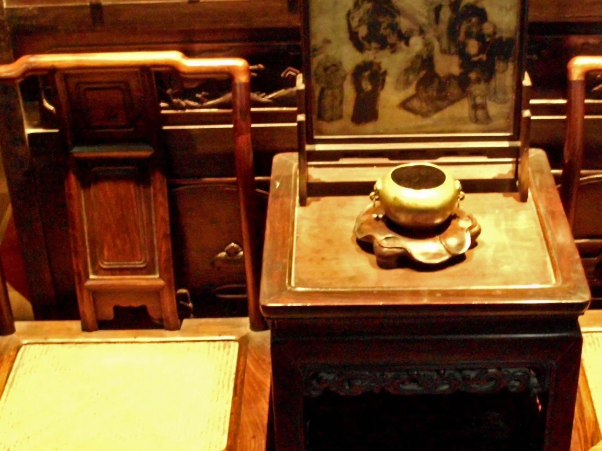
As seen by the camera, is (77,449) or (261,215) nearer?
(77,449)

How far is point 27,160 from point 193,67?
415 millimetres

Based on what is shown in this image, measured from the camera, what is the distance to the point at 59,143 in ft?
7.02

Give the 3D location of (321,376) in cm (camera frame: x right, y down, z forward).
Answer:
(3, 23, 170)

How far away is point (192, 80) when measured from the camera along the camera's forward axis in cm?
214

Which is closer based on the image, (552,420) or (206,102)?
(552,420)

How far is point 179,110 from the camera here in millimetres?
2175

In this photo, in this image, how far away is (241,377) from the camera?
2.04 m

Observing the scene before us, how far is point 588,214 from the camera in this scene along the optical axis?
2.24 metres

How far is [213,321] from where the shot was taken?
2190 mm

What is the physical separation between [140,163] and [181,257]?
27 cm

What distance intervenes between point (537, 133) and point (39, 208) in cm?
98

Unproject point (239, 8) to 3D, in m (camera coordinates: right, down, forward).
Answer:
(-0.11, -0.39, 2.10)

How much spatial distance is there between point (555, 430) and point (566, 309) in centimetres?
24

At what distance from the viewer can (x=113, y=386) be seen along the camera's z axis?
6.70 ft

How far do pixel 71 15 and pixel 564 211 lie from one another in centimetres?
95

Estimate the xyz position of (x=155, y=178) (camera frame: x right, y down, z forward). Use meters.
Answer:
(-0.26, -0.09, 2.11)

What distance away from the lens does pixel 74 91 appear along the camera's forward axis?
2062mm

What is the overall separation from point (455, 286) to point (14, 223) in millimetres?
1069

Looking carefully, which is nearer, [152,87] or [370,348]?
[370,348]

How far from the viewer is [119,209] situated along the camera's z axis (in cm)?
214
